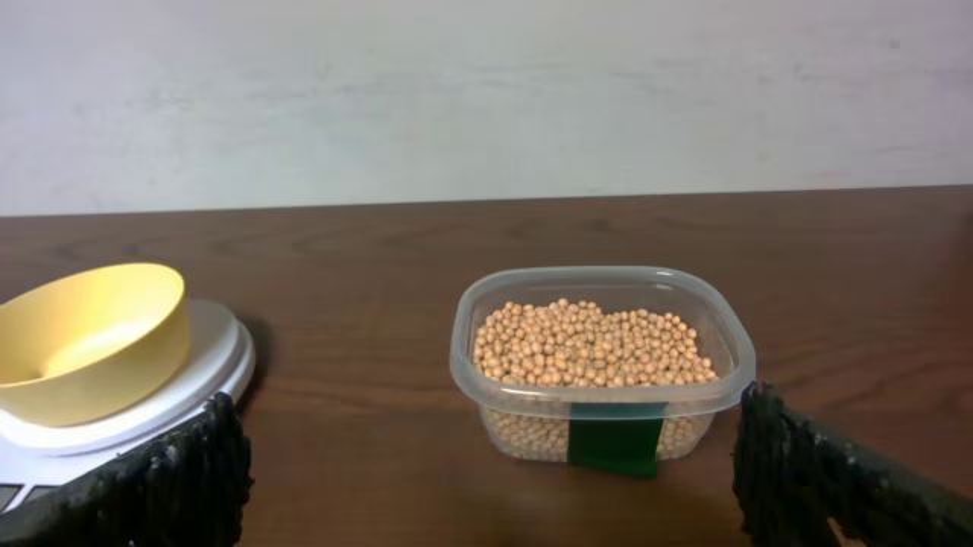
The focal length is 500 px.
<question>Given the gripper's current pointing direction, how far ahead of the fingertips is the white scale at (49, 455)? [centimeters] Number only.</question>
<answer>13.3</answer>
<question>Given the gripper's current pointing direction, how far ahead of the fingertips is the pale-yellow bowl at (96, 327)? [centimeters] Number only.</question>
<answer>21.6</answer>
<question>I'm trying to aim at the white scale — tell me the sideways and up/down shift. [centimeters] Number only. Use signs: + is left and up.</question>
<answer>(+24.4, -13.7)</answer>
<question>If I wanted my jaws lined up with the pale-yellow bowl, how far would I slide sideways? [centimeters] Number only. Use signs: + is left.</question>
<answer>+26.7</answer>
